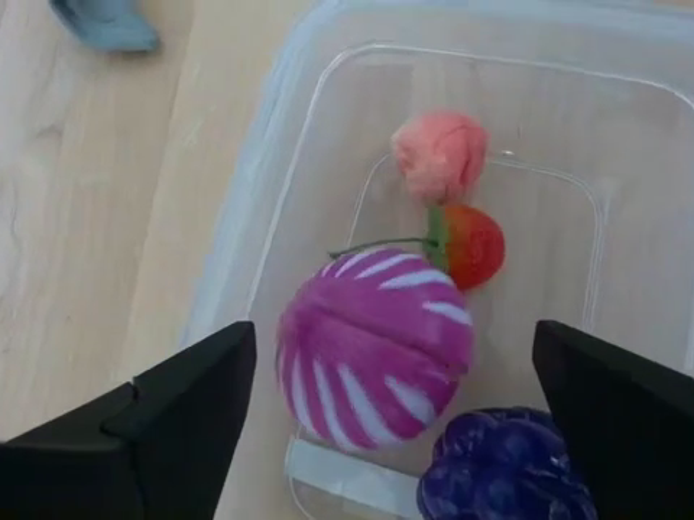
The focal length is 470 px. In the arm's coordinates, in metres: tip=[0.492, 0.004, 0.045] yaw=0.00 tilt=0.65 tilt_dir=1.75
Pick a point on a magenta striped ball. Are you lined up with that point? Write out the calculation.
Magenta striped ball: pixel (375, 347)
Going straight down, the gripper lands at: (399, 345)
Error right in the image ≈ -0.005 m
Error up in the image ≈ -0.001 m
Image right, in the arm's axes = (cos(yaw), sin(yaw)) = (cos(0.00), sin(0.00)) = (1.000, 0.000)
Image up, in the arm's axes = (-sin(yaw), cos(yaw)) = (0.000, 1.000)
Move = error right · image right + error up · image up = -0.005 · (1.000, 0.000) + (-0.001) · (0.000, 1.000) = (-0.005, -0.001) m
New position = tip + move = (0.492, 0.004) + (-0.005, -0.001) = (0.487, 0.003) m
Distance to move = √((-0.005)² + (-0.001)²) = 0.005 m
Lined up (within 0.02 m)? 0.005 < 0.02, so yes
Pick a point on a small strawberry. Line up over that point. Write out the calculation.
Small strawberry: pixel (472, 247)
Going straight down, the gripper lands at: (399, 345)
Error right in the image ≈ 0.021 m
Error up in the image ≈ 0.031 m
Image right, in the arm's axes = (cos(yaw), sin(yaw)) = (cos(0.00), sin(0.00)) = (1.000, 0.000)
Image up, in the arm's axes = (-sin(yaw), cos(yaw)) = (0.000, 1.000)
Move = error right · image right + error up · image up = 0.021 · (1.000, 0.000) + 0.031 · (0.000, 1.000) = (0.021, 0.031) m
New position = tip + move = (0.492, 0.004) + (0.021, 0.031) = (0.513, 0.035) m
Distance to move = √(0.021² + 0.031²) = 0.037 m
Lined up already (within 0.02 m)? 0.037 ≥ 0.02, so no
